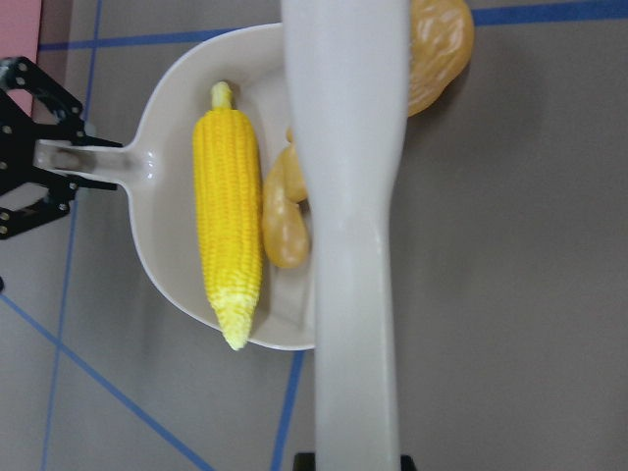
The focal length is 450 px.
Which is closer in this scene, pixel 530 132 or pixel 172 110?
pixel 530 132

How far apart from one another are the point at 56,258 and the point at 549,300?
610 mm

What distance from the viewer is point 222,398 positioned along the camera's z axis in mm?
415

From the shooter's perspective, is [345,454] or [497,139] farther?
[497,139]

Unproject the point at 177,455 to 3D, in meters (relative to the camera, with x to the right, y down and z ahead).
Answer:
(-0.139, 0.223, 0.455)

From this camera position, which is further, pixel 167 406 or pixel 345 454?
pixel 167 406

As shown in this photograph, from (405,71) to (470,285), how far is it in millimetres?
178

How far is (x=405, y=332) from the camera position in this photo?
11.87 inches

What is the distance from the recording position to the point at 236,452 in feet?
1.320

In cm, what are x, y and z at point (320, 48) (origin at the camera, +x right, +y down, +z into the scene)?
(0.1, -5.2, 12.8)

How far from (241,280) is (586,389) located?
21.9 cm

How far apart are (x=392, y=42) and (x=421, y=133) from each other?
0.174m

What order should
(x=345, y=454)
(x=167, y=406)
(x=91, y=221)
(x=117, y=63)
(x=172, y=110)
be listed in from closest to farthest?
(x=345, y=454)
(x=172, y=110)
(x=167, y=406)
(x=117, y=63)
(x=91, y=221)

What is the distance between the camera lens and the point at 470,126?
27.6cm

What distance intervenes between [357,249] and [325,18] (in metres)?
0.066

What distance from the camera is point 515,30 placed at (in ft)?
0.855

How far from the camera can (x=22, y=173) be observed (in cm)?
33.3

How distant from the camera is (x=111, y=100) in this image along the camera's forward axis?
0.532 metres

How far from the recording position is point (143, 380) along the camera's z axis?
1.616 feet

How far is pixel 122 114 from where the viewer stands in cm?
51.8

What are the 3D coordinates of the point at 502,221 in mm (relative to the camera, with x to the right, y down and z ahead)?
(109, -7, 264)

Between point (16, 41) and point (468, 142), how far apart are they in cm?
66.5

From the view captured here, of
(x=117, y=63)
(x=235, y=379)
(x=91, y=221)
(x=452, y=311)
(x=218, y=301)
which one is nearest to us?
(x=452, y=311)
